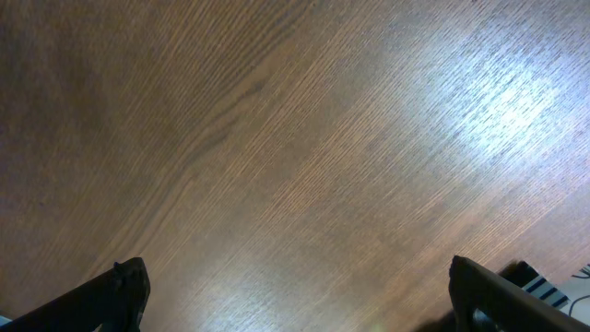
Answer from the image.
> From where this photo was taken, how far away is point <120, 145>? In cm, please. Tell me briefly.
The estimated depth of point <120, 145> from the camera is 24.6 cm.
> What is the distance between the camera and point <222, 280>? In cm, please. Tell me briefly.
From the viewpoint of this photo, point <222, 280> is 30.3 cm away.
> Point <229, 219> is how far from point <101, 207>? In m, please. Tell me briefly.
The segment joining point <101, 207> and point <229, 219> has a length of 0.114 m.
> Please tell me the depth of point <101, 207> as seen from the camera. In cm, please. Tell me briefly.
Seen from the camera, point <101, 207> lies at a depth of 26.7 cm.
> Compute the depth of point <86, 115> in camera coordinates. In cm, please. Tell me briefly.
Seen from the camera, point <86, 115> lies at a depth of 23.6 cm.
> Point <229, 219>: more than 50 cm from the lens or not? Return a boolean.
false
